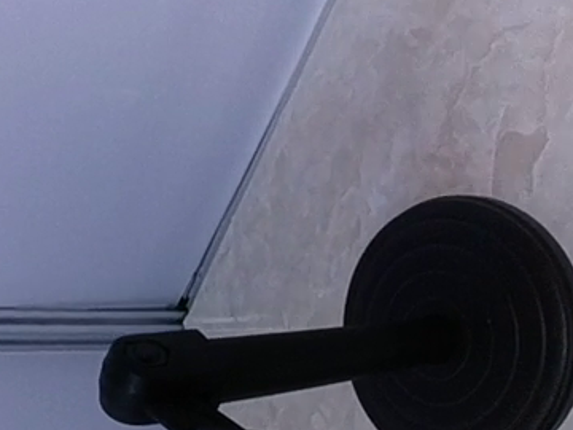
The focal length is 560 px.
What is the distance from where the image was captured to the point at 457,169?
289 mm

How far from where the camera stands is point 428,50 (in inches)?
12.25

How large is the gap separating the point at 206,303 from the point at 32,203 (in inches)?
7.13

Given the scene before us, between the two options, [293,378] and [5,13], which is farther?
[5,13]

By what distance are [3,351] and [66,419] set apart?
0.314ft

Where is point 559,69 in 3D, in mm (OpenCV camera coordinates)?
(130, -71, 241)

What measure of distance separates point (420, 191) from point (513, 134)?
66 millimetres

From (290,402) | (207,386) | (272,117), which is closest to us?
(207,386)

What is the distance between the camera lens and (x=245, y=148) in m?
0.493

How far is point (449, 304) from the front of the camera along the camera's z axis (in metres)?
0.216

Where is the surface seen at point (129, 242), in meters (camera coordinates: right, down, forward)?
(-0.145, 0.025, 0.508)

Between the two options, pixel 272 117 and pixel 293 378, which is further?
pixel 272 117

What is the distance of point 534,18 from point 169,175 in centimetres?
32.5

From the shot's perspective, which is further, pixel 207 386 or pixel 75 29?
pixel 75 29

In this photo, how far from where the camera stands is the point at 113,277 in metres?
0.528

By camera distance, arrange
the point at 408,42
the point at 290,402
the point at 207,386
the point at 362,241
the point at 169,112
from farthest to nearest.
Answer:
the point at 169,112 → the point at 290,402 → the point at 362,241 → the point at 408,42 → the point at 207,386

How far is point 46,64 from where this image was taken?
365 millimetres

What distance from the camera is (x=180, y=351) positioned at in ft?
0.439

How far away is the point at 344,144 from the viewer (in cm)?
36.7

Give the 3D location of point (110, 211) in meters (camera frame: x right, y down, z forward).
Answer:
(-0.152, -0.005, 0.473)

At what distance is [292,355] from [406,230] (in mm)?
102

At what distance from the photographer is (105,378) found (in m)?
0.126

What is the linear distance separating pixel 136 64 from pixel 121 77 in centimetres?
1.4
